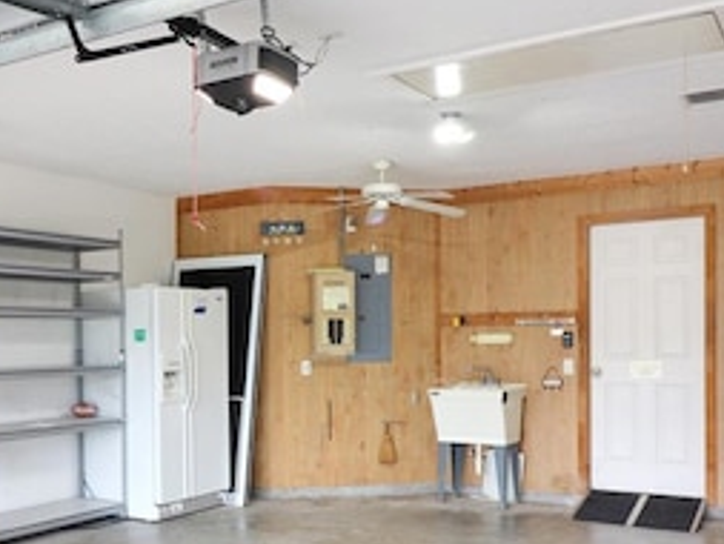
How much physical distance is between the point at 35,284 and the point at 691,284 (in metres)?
4.84

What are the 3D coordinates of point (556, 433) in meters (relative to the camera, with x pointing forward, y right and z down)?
(7.36, 1.55, 1.34)

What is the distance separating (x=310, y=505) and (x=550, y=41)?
4250 mm

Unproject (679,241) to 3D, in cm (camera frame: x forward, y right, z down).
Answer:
(707, 232, -18)

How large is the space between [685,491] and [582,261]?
1908 millimetres

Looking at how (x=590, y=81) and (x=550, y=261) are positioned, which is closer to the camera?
(x=590, y=81)

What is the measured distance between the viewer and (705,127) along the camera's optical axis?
19.1 feet

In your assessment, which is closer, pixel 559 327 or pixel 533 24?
pixel 533 24

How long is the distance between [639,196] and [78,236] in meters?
4.22

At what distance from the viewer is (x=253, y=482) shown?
7.35m

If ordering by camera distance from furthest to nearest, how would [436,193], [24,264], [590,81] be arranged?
[436,193]
[24,264]
[590,81]

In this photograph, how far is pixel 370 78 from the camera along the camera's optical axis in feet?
14.6

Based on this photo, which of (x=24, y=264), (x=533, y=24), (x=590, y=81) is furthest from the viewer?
(x=24, y=264)

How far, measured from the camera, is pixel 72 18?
281 centimetres

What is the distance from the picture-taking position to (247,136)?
5.59 m

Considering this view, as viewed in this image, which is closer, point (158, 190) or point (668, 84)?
point (668, 84)

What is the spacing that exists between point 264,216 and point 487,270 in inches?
76.0

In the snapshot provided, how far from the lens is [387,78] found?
4.46 metres

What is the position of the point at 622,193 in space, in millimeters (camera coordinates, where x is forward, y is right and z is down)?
(7277, 1950, -560)

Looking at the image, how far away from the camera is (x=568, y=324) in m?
7.39

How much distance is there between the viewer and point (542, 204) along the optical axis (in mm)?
7537

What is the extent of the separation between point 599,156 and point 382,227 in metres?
1.79

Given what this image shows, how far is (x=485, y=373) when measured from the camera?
7.63 m
